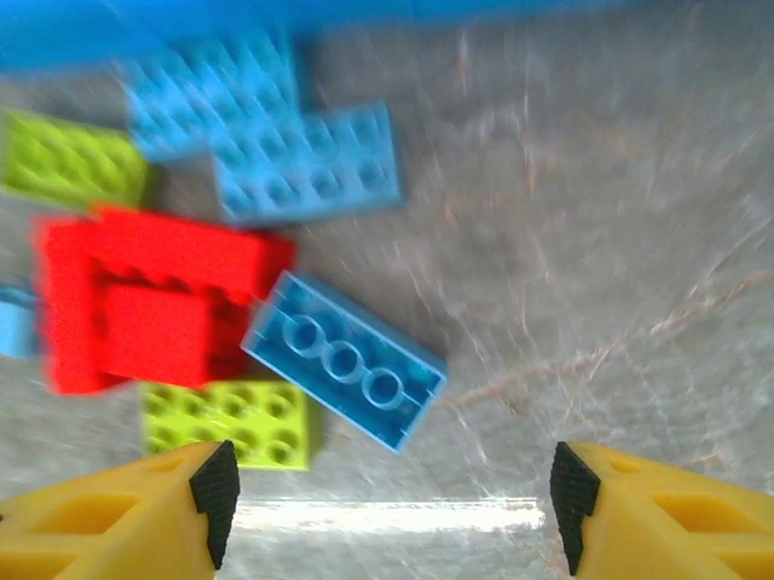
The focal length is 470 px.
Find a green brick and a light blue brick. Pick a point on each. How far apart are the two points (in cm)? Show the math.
Green brick: at (270, 419), depth: about 16.6 cm
Light blue brick: at (369, 373), depth: about 15.8 cm
Offset across the image: about 3.9 cm
Depth offset = 16.6 - 15.8 = 0.8 cm
Straight-line distance = sqrt(offset across the image^2 + depth offset^2) = sqrt(3.9^2 + 0.8^2) = 4.0 cm
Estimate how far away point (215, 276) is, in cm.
15.6
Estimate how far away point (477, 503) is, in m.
0.176
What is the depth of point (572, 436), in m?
0.170
